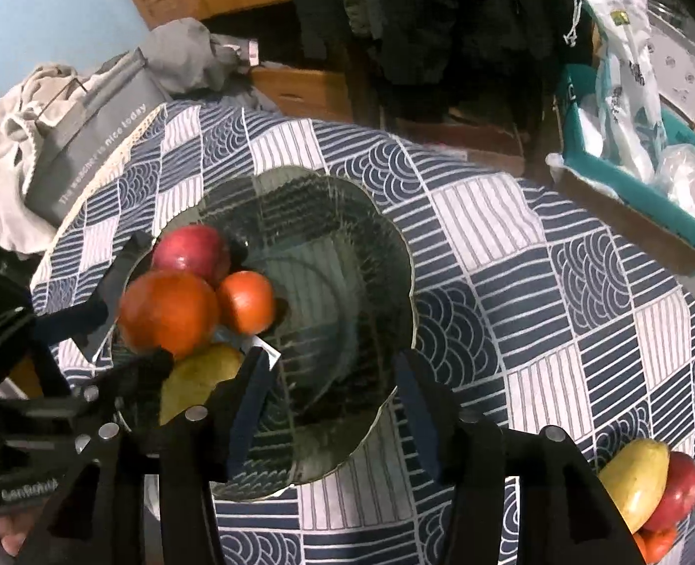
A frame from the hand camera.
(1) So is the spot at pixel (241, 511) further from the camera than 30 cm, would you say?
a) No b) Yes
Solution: a
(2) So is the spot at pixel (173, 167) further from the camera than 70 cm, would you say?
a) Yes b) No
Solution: b
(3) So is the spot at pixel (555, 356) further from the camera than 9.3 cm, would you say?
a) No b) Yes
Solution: b
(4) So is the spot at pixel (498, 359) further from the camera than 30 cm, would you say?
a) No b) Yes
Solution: a
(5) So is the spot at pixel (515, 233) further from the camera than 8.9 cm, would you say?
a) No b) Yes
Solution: b
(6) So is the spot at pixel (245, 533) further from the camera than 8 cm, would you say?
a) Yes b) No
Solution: a
